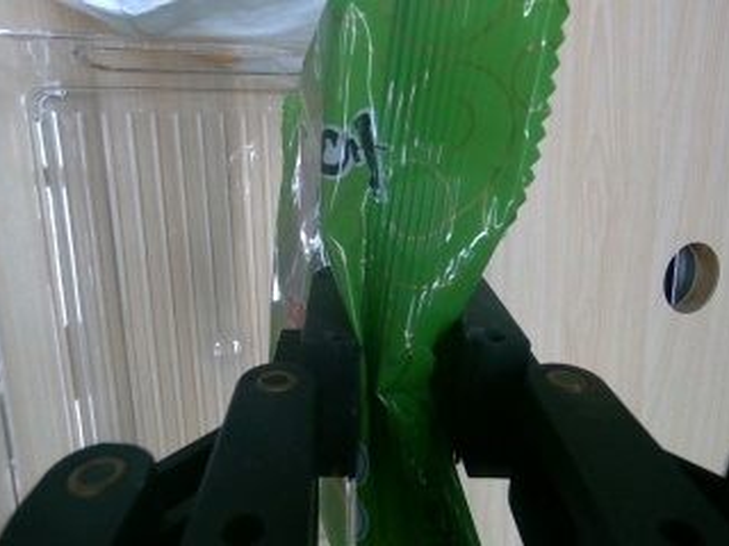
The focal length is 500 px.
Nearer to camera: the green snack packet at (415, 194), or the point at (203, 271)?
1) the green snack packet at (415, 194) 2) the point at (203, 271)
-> 1
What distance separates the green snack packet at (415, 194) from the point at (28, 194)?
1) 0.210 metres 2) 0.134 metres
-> 1
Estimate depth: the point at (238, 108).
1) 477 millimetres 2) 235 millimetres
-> 2
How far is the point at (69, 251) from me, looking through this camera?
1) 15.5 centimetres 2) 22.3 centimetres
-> 2
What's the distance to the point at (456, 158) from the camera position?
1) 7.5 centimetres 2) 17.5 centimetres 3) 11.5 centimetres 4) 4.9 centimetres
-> 1
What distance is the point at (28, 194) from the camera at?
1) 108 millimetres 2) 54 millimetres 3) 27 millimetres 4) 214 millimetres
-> 4
